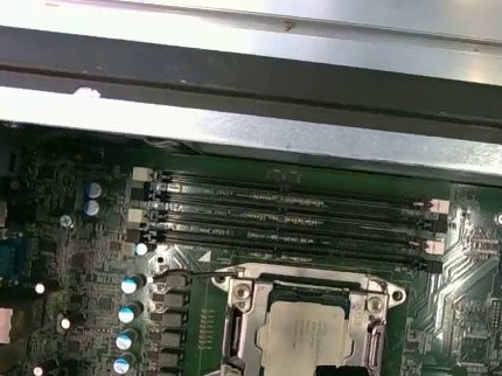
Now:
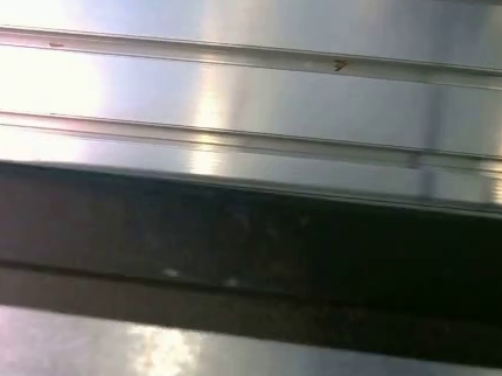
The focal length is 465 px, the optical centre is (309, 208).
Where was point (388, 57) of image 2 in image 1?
[327, 19]
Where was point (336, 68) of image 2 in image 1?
[287, 28]
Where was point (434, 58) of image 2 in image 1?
[364, 20]
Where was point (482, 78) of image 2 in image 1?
[401, 37]
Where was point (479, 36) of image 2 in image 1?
[399, 3]
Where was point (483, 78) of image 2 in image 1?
[402, 37]
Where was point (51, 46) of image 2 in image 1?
[50, 5]
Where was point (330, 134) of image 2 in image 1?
hidden
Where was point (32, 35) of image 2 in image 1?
out of view
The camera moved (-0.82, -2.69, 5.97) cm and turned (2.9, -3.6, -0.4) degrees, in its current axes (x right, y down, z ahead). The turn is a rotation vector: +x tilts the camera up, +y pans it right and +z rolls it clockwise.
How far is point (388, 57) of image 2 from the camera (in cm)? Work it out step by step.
Same point in image 1: (327, 19)
Lens distortion: small
With the camera's turn undone = (327, 19) rotated by (-2.9, 3.6, 0.4) degrees = (357, 45)
Shift in x = 357 - 388 = -31 px
Pixels from centre = 357 - 309 = 48 px
Depth = (focal length * move right - pixels from centre * move ahead) / shift = (465 * (-0.82) - 48 * 5.97) / (-31) = (-381.3 - 286.56) / (-31) = -667.86 / (-31) = 21.5 cm
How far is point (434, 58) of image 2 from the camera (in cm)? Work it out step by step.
Same point in image 1: (364, 20)
Lens distortion: small
With the camera's turn undone = (364, 20) rotated by (-2.9, 3.6, 0.4) degrees = (394, 46)
Shift in x = 394 - 434 = -40 px
Pixels from centre = 394 - 309 = 85 px
Depth = (focal length * move right - pixels from centre * move ahead) / shift = (465 * (-0.82) - 85 * 5.97) / (-40) = (-381.3 - 507.45) / (-40) = -888.75 / (-40) = 22.2 cm
